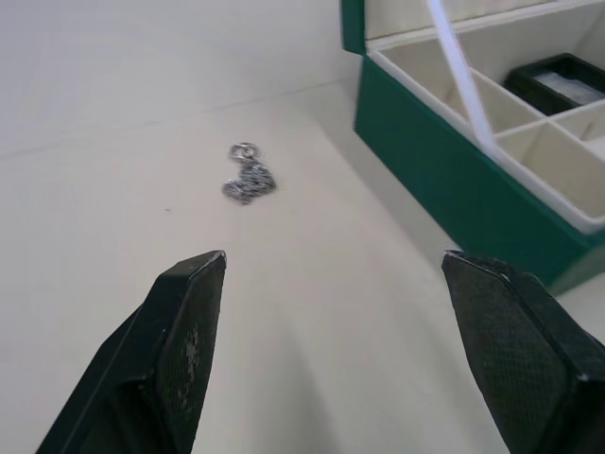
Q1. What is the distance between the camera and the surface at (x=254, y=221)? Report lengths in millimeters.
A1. That's 234 mm.

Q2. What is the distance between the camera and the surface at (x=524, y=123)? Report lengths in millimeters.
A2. That's 254 mm.

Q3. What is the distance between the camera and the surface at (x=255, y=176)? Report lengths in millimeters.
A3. That's 252 mm.

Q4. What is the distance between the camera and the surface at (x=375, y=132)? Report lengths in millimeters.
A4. That's 255 mm.

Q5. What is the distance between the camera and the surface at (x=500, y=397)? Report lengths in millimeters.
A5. That's 73 mm.

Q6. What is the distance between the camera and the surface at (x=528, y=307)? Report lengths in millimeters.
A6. That's 67 mm.

